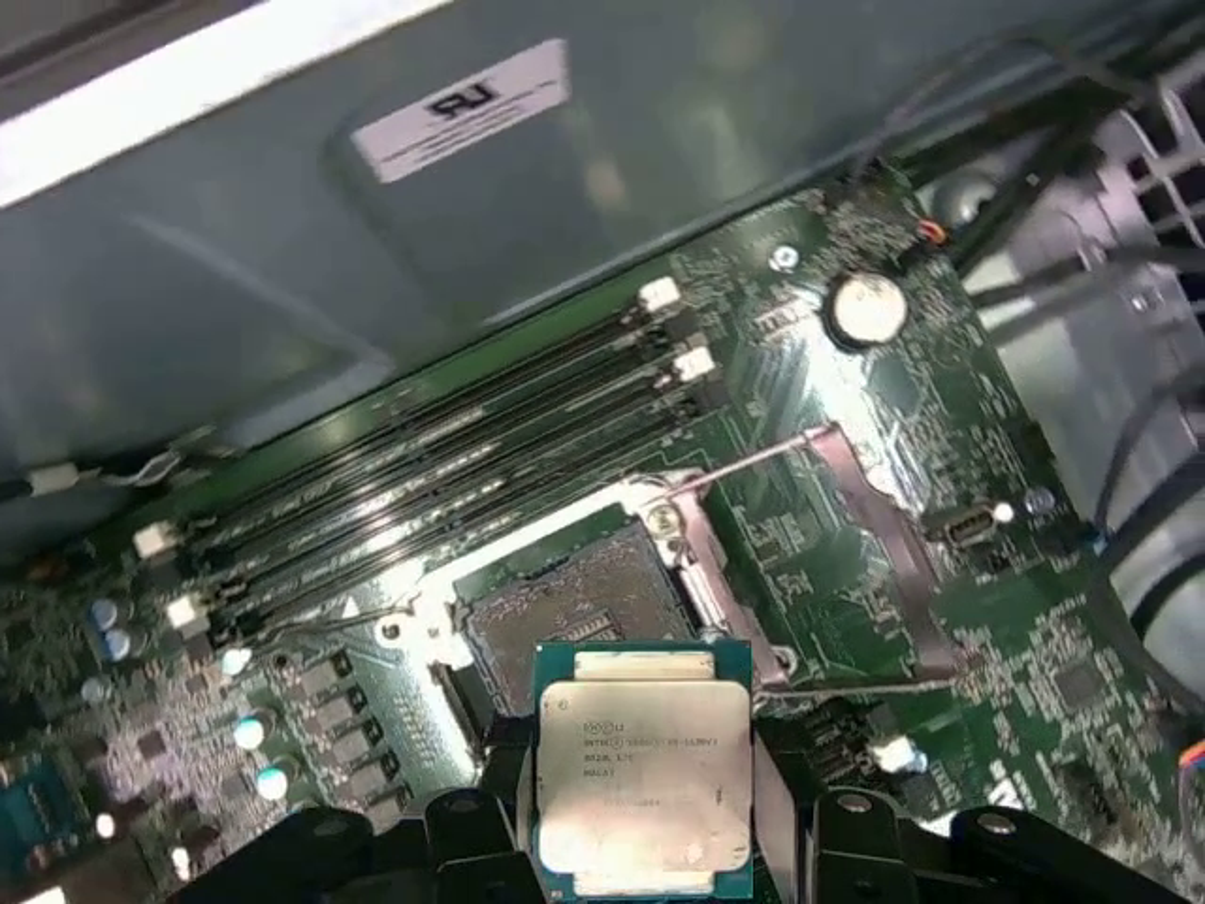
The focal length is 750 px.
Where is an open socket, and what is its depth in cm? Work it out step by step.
Location: (565, 611)
Opposite edges: (475, 666), (666, 576)
Size in pixels = √((666 - 475)² + (666 - 576)²) = 211 px
Real size ≈ 5.8 cm
Depth = focal length · real size / size in pixels = 750 · 5.8 / 211 = 20.6 cm
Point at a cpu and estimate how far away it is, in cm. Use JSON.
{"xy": [646, 774], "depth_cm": 14.9}
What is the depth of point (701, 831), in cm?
14.9
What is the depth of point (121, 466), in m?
0.182
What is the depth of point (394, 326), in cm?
17.4
